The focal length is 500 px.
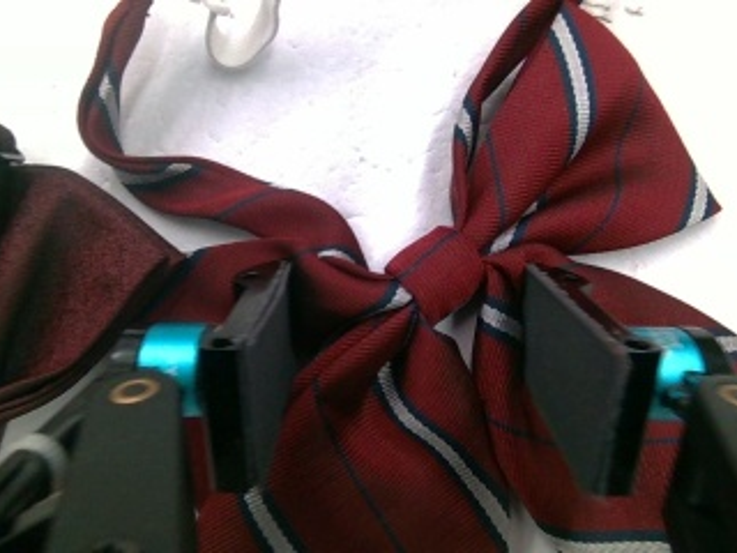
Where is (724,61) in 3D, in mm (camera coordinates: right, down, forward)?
(86, -52, 122)

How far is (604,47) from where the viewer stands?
103 millimetres

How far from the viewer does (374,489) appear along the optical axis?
0.313ft

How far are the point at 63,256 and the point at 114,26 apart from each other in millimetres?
48

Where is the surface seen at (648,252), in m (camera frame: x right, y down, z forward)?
(0.064, -0.006, 0.115)

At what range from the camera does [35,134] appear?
116 mm

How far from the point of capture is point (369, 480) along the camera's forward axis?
9.5 centimetres

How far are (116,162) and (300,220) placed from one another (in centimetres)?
4.0

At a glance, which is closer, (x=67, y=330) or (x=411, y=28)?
(x=67, y=330)

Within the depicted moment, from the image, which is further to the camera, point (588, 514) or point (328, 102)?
point (328, 102)

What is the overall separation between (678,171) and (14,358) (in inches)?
5.53

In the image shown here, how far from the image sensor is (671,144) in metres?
0.108

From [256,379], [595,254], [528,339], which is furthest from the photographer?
[595,254]

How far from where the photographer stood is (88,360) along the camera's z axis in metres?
0.097

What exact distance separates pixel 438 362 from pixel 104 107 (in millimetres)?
86

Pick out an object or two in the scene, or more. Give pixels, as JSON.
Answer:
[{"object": "clear plastic hook", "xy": [238, 28]}, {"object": "striped bow tie", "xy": [558, 148]}]

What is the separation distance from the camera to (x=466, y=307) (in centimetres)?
10.9

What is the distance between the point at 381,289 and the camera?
9.7cm
